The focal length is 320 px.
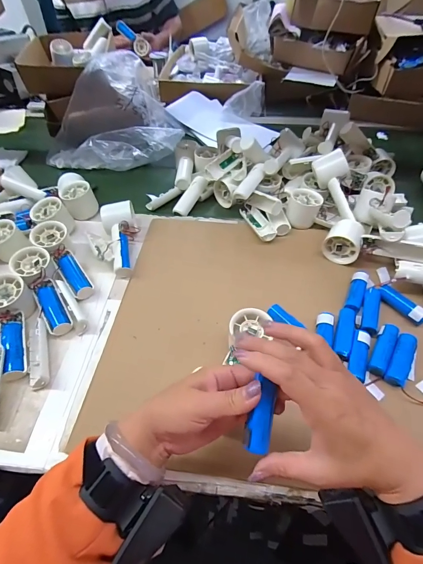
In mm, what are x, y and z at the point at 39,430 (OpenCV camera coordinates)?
(-209, 181, 390)

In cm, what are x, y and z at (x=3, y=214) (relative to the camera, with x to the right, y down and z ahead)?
(-39.3, -12.8, 60.8)

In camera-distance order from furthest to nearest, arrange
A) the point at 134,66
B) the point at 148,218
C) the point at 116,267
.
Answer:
the point at 134,66 > the point at 148,218 > the point at 116,267

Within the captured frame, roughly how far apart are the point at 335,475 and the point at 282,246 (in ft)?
1.248

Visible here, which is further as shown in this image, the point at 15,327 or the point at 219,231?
the point at 219,231

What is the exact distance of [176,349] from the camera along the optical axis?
45.6 centimetres

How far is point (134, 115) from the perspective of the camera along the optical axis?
2.425ft

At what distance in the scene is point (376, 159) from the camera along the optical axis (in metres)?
0.668

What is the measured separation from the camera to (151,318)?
0.485 meters

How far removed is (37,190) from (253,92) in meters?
0.585

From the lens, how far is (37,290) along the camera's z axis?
1.610 ft

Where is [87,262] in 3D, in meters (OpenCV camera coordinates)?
(-0.220, -0.034, 0.568)

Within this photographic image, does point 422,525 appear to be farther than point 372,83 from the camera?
No

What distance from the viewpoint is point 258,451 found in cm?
26.5

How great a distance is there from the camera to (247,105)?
2.761ft

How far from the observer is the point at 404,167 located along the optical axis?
72.1cm

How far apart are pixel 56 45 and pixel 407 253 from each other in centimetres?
96.0

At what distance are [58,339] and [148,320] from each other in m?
0.131

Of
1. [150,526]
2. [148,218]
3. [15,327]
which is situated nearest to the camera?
[150,526]

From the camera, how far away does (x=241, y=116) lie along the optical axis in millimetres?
854

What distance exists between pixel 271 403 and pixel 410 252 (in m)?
0.360

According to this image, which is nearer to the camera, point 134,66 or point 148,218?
point 148,218

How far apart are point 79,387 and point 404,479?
1.201 feet
